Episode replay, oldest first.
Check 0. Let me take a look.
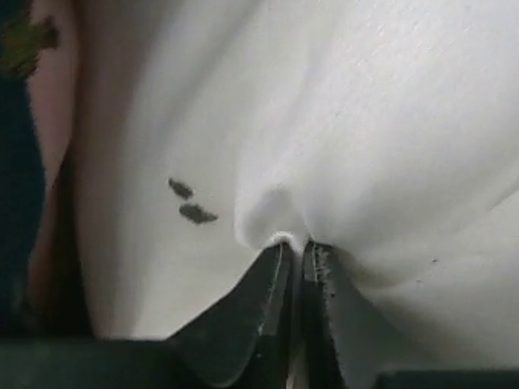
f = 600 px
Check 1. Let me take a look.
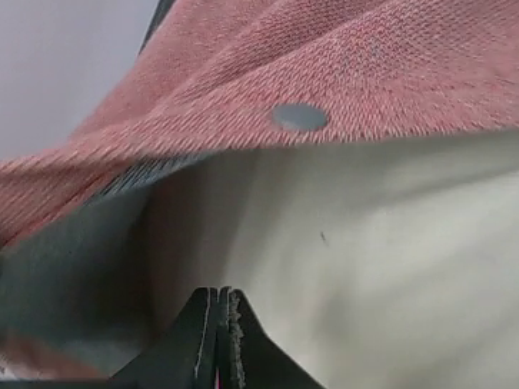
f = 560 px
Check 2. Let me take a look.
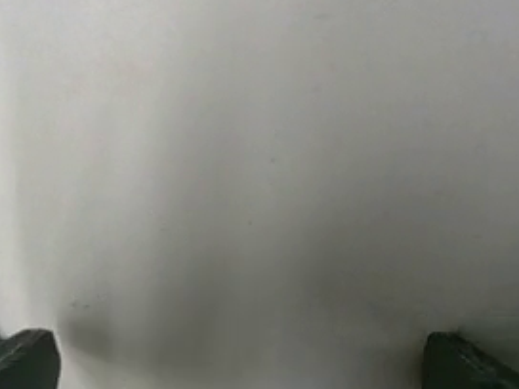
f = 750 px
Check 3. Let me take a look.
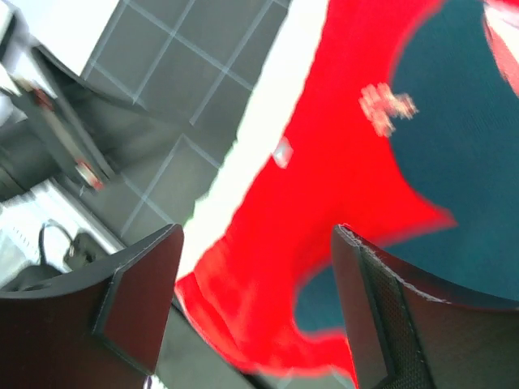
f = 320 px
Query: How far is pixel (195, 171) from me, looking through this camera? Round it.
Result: It's roughly 44 centimetres from the lens.
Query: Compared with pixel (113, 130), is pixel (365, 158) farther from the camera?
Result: no
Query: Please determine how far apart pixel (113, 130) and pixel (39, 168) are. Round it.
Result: 7 centimetres or so.
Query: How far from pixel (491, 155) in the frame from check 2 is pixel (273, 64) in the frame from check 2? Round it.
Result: Around 4 centimetres.
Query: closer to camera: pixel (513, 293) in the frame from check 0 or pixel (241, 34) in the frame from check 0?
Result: Pixel (513, 293) in the frame from check 0 sits closer.
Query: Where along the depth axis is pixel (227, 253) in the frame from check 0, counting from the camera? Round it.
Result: Its depth is about 16 centimetres.
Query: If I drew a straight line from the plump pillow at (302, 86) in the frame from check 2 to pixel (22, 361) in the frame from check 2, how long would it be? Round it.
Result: Roughly 7 centimetres in a straight line.
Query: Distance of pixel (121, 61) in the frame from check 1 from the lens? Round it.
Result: Pixel (121, 61) in the frame from check 1 sits about 81 centimetres away.
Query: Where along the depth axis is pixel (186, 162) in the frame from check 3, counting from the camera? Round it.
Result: Roughly 44 centimetres.
